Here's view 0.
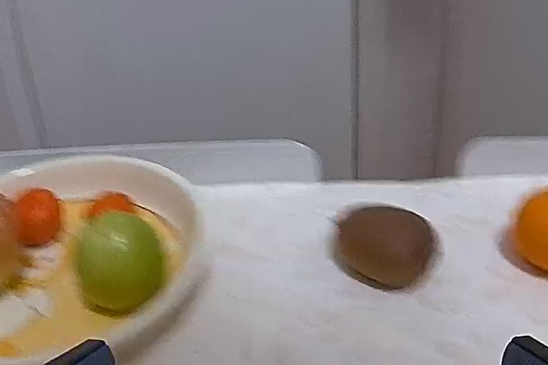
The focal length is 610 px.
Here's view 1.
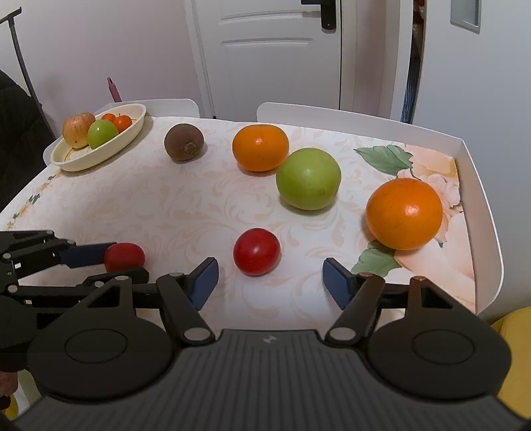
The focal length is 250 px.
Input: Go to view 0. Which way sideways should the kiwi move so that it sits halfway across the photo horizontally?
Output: left
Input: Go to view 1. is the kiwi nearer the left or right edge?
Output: left
